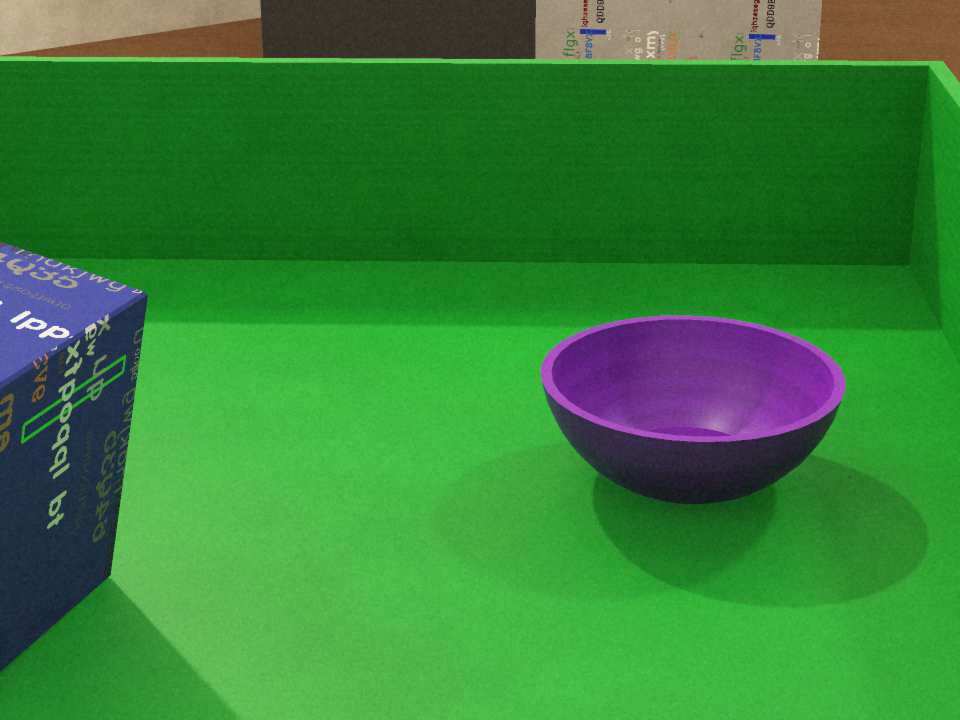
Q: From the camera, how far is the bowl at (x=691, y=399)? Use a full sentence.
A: The z-distance from the camera to the bowl at (x=691, y=399) is 52.3cm.
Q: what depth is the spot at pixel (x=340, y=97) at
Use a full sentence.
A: The range from the camera to the spot at pixel (x=340, y=97) is 62.6cm.
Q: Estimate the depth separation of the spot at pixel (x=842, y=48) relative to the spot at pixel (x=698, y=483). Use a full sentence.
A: Taking the spot at pixel (x=698, y=483) as the reference, the spot at pixel (x=842, y=48) is farther away by 314.7cm.
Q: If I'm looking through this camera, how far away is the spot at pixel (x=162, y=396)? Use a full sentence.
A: The spot at pixel (x=162, y=396) has a depth from the camera of 54.8cm.
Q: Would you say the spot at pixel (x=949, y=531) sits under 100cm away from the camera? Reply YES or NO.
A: YES.
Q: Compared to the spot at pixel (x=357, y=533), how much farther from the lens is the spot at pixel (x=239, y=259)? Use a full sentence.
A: In this image, the spot at pixel (x=239, y=259) is behind the spot at pixel (x=357, y=533) by roughly 18.0cm.
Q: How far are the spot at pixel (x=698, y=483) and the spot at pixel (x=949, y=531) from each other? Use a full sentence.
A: The spot at pixel (x=949, y=531) lies at a distance from the spot at pixel (x=698, y=483) of about 6.7cm.
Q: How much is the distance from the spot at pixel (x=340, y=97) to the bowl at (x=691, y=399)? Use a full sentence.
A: The distance separating the spot at pixel (x=340, y=97) and the bowl at (x=691, y=399) is roughly 18.1cm.
